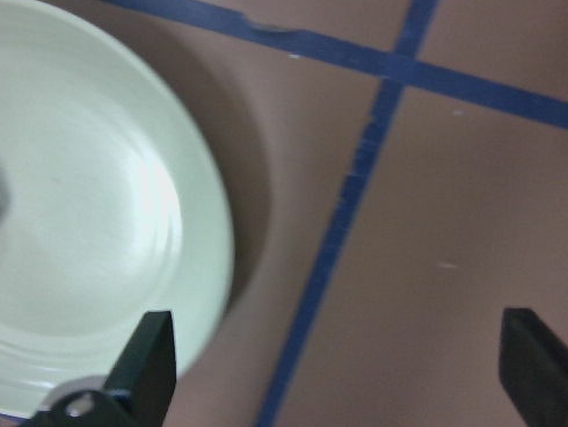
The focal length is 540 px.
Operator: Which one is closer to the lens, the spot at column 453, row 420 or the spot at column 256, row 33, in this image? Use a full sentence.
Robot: Comparing the spot at column 453, row 420 and the spot at column 256, row 33, the smaller distance from the camera belongs to the spot at column 256, row 33.
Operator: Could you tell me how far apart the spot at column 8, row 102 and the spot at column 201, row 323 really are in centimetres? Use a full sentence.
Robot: Between the spot at column 8, row 102 and the spot at column 201, row 323, the distance is 12.2 cm.
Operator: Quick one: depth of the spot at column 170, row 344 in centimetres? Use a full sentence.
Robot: The range from the camera to the spot at column 170, row 344 is 14.3 cm.
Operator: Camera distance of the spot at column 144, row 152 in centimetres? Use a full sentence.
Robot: The spot at column 144, row 152 appears at a camera distance of 22.2 cm.
